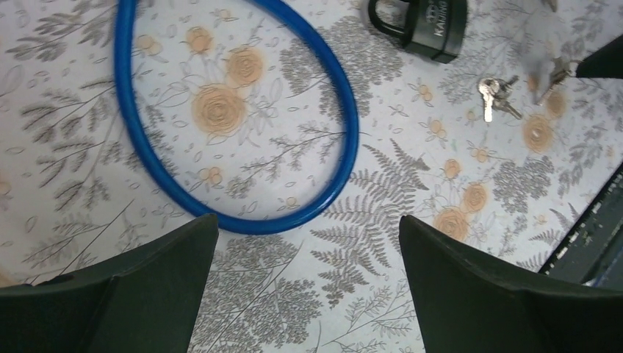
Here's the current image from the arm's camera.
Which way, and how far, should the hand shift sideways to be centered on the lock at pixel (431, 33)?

10.4 cm right, approximately.

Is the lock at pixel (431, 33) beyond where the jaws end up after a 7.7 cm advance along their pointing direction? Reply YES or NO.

YES

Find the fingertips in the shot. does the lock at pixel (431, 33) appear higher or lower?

In the shot, the lock at pixel (431, 33) appears higher than the fingertips.

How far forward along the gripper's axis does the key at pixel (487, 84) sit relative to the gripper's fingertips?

Estimated 19.5 cm.

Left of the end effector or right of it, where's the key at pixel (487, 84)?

The answer is right.

